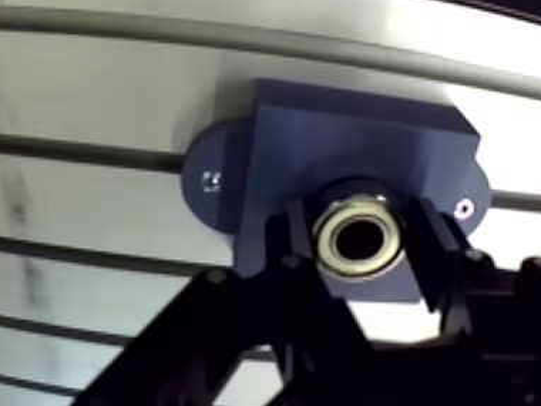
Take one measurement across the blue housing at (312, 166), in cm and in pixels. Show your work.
Real size ≈ 10.4 cm
Edge pixels: (184, 191), (478, 134)
Size in pixels = sqrt((478 - 184)^2 + (191 - 134)^2) = 299 px
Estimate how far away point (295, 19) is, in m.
0.175
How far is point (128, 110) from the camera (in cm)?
19.0
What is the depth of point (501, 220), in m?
0.218
